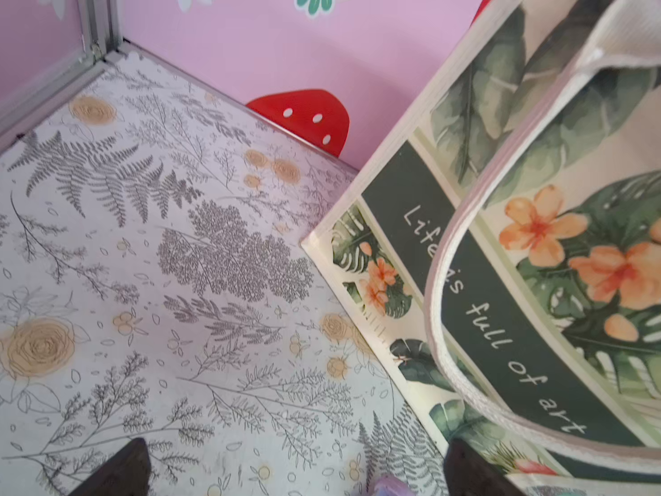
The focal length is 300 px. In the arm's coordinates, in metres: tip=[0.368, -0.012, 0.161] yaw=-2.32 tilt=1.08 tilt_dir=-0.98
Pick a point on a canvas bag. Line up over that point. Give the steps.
Canvas bag: pixel (569, 131)
Where the gripper would land: (218, 468)
Error right in the picture ≈ 0.127 m
Error up in the picture ≈ 0.137 m
Picture right, in the arm's axes = (cos(yaw), sin(yaw)) = (cos(-2.32), sin(-2.32)) = (-0.681, -0.732)
Picture up, in the arm's axes = (-sin(yaw), cos(yaw)) = (0.732, -0.681)
Move = error right × picture right + error up × picture up = 0.127 × (-0.681, -0.732) + 0.137 × (0.732, -0.681) = (0.014, -0.186) m
New position = tip + move = (0.368, -0.012) + (0.014, -0.186) = (0.382, -0.198) m
Length of the move = √(0.014² + (-0.186)²) = 0.187 m
Lined up before the move (within 0.02 m)? 0.187 ≥ 0.02, so no
